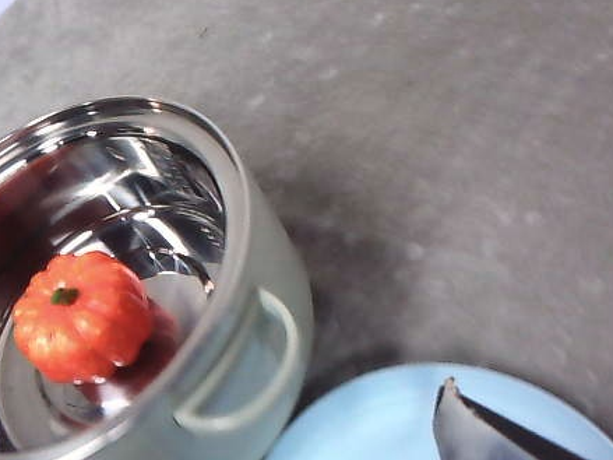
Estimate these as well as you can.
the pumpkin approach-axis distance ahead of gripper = 204 mm
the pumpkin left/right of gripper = left
